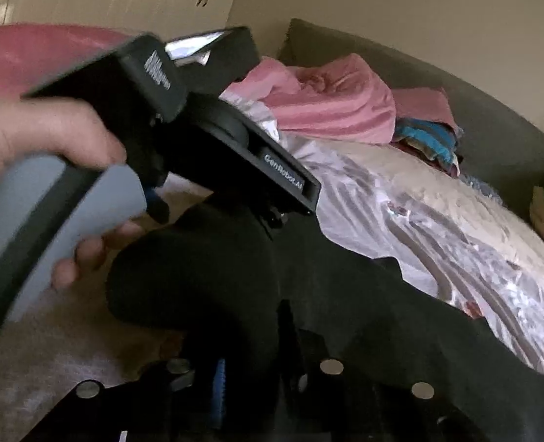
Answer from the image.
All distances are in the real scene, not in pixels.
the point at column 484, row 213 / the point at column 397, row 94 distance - 941 mm
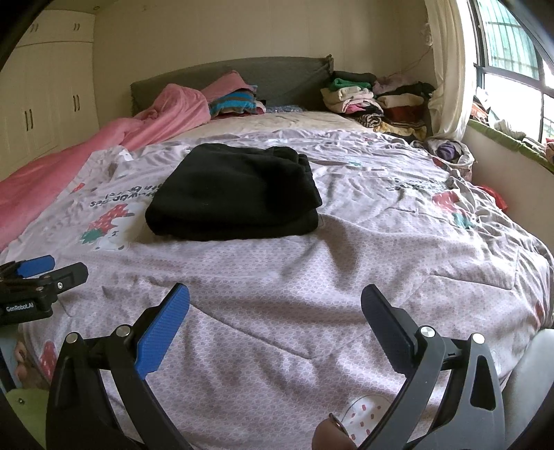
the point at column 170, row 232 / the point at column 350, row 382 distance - 225 mm
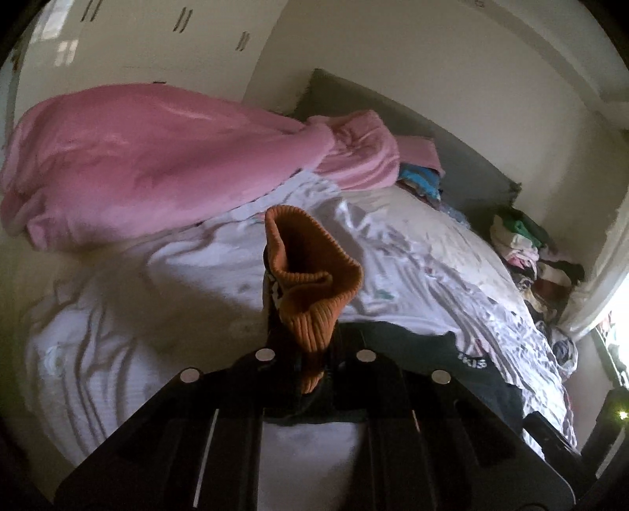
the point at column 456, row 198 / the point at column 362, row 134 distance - 1092 mm
